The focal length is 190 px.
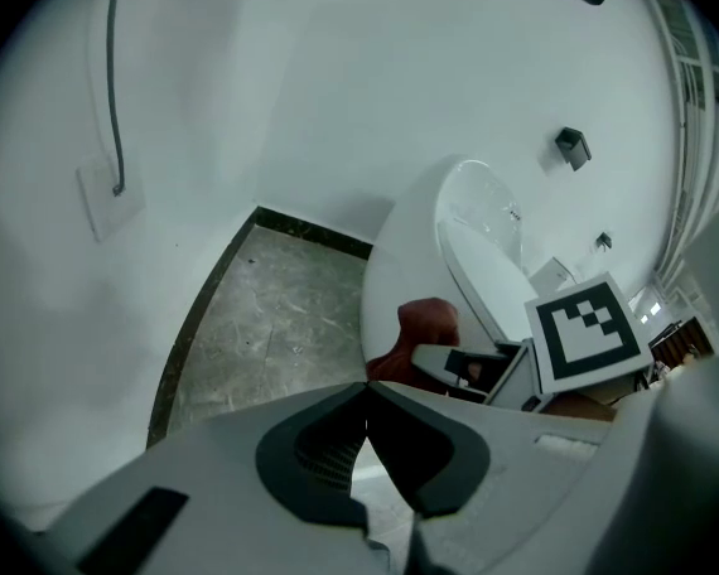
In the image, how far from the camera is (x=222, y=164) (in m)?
0.364

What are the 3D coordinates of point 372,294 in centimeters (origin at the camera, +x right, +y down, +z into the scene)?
(3.8, 2.0, 53.9)

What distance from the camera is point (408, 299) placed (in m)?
0.381

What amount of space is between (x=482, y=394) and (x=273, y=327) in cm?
53.1

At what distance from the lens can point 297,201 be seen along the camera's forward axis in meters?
0.717

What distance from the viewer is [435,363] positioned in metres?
0.159

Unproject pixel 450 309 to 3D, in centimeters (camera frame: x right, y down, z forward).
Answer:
(10.0, 2.5, 19.6)

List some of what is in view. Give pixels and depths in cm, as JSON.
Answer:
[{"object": "cloth", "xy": [423, 329], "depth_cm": 19.6}, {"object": "toilet", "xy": [476, 243], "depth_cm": 35.3}]

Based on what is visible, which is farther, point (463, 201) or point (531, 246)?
point (531, 246)

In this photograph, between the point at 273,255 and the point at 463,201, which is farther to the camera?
the point at 273,255

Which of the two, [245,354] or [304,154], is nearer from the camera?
[245,354]

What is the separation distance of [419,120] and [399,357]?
29.55 inches

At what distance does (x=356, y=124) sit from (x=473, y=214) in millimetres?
491

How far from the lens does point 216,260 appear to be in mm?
458

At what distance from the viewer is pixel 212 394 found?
337 millimetres

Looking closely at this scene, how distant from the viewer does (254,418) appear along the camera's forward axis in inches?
2.52

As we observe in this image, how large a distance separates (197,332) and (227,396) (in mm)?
184

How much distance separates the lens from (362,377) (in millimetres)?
533
